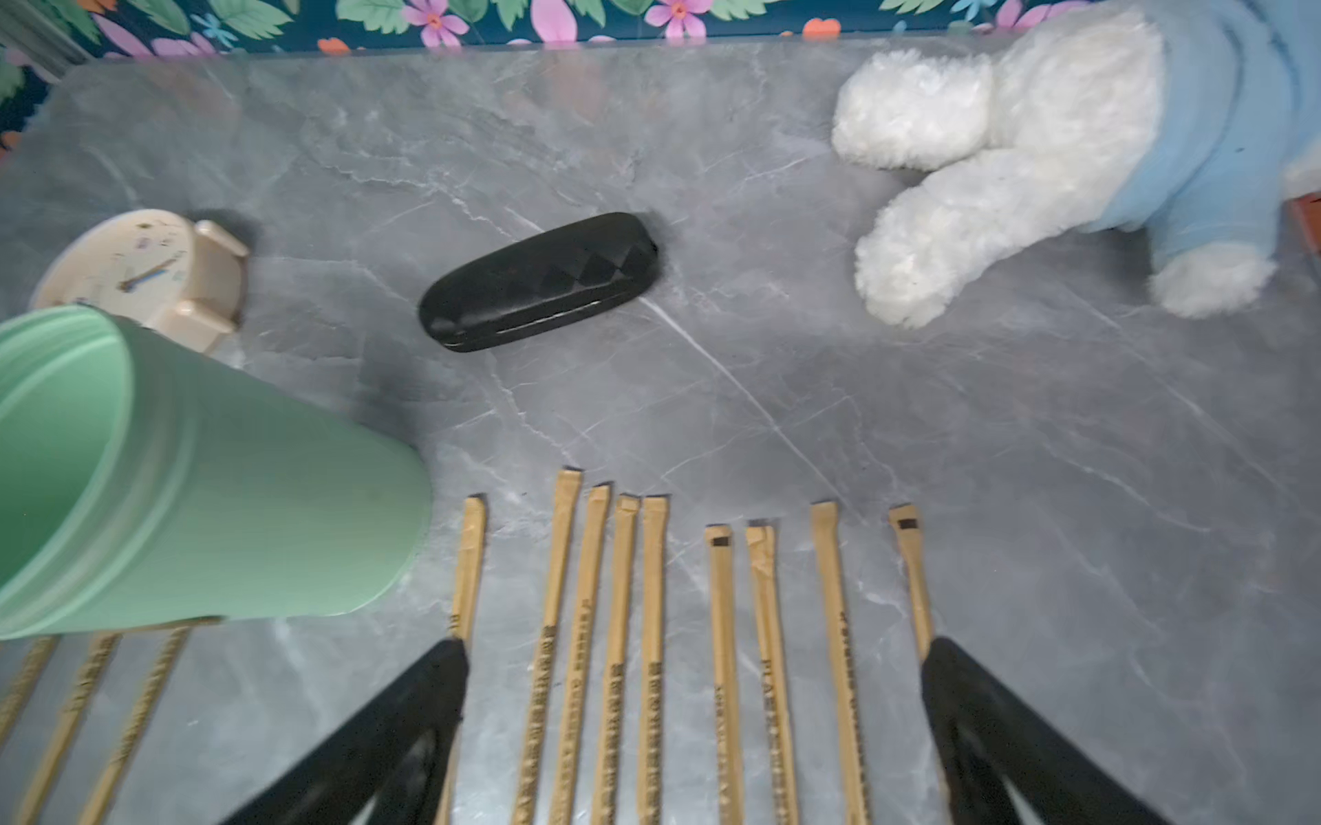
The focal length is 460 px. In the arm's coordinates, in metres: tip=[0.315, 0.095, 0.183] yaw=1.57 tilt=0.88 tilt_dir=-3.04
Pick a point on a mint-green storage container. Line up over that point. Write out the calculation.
Mint-green storage container: pixel (195, 496)
Spot straight below the gripper: (721, 636)
Offset right in the image ≈ -0.184 m
Offset up in the image ≈ 0.044 m
Image right, in the arm's axes = (cos(yaw), sin(yaw)) = (cos(1.57), sin(1.57)) = (0.001, 1.000)
Image up, in the arm's axes = (-sin(yaw), cos(yaw)) = (-1.000, 0.001)
Move = offset right × image right + offset up × image up = -0.184 × (0.001, 1.000) + 0.044 × (-1.000, 0.001) = (-0.044, -0.184) m
Target = tip + move = (0.315, 0.095) + (-0.044, -0.184) = (0.271, -0.089) m
Distance to move = √((-0.044)² + (-0.184)²) = 0.189 m
Already lined up (within 0.02 m)? 0.189 ≥ 0.02, so no
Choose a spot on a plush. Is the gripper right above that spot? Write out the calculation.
Plush: pixel (1144, 115)
Spot straight below the gripper: (721, 636)
Offset right in the image ≈ 0.207 m
Offset up in the image ≈ 0.209 m
Image right, in the arm's axes = (cos(yaw), sin(yaw)) = (cos(1.57), sin(1.57)) = (0.001, 1.000)
Image up, in the arm's axes = (-sin(yaw), cos(yaw)) = (-1.000, 0.001)
Move = offset right × image right + offset up × image up = 0.207 × (0.001, 1.000) + 0.209 × (-1.000, 0.001) = (-0.209, 0.207) m
Target = tip + move = (0.315, 0.095) + (-0.209, 0.207) = (0.106, 0.302) m
Distance to move = √((-0.209)² + 0.207²) = 0.294 m
Lined up (within 0.02 m)? 0.294 ≥ 0.02, so no
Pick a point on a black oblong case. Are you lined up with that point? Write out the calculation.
Black oblong case: pixel (589, 265)
Spot straight below the gripper: (721, 636)
Offset right in the image ≈ -0.078 m
Offset up in the image ≈ 0.204 m
Image right, in the arm's axes = (cos(yaw), sin(yaw)) = (cos(1.57), sin(1.57)) = (0.001, 1.000)
Image up, in the arm's axes = (-sin(yaw), cos(yaw)) = (-1.000, 0.001)
Move = offset right × image right + offset up × image up = -0.078 × (0.001, 1.000) + 0.204 × (-1.000, 0.001) = (-0.204, -0.078) m
Target = tip + move = (0.315, 0.095) + (-0.204, -0.078) = (0.111, 0.017) m
Distance to move = √((-0.204)² + (-0.078)²) = 0.218 m
Lined up (within 0.02 m)? 0.218 ≥ 0.02, so no
